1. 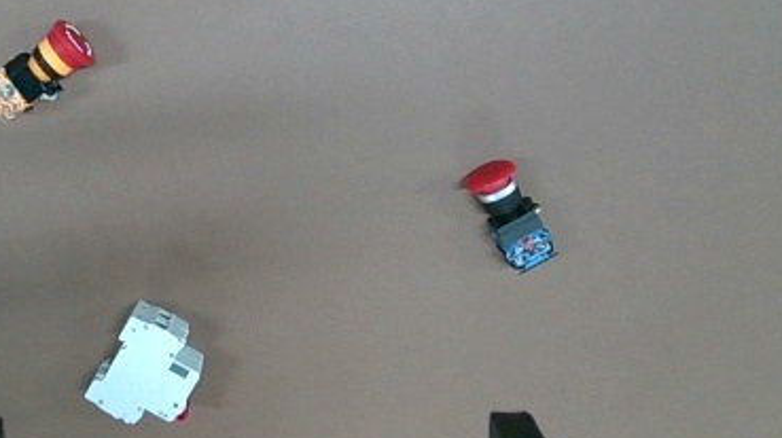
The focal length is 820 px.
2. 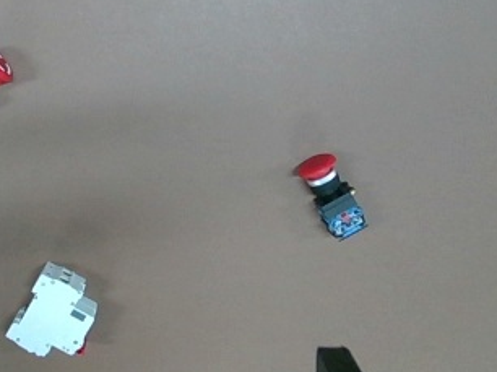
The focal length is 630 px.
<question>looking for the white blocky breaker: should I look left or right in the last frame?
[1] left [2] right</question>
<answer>1</answer>
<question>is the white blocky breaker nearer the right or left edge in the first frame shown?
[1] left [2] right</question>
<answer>1</answer>
